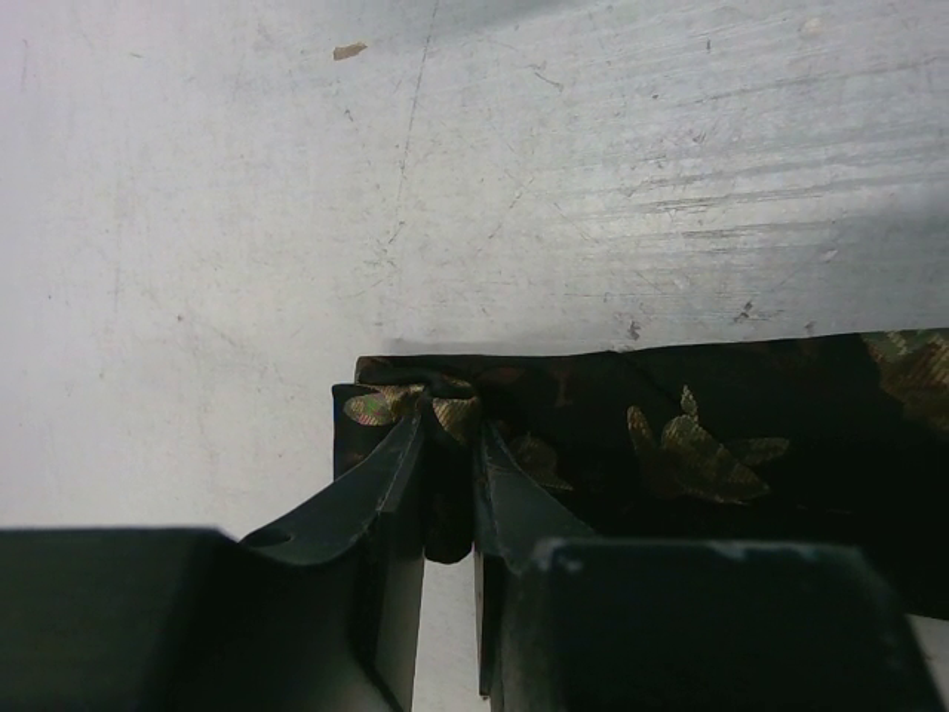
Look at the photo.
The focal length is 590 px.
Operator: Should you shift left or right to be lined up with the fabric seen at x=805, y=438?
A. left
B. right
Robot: B. right
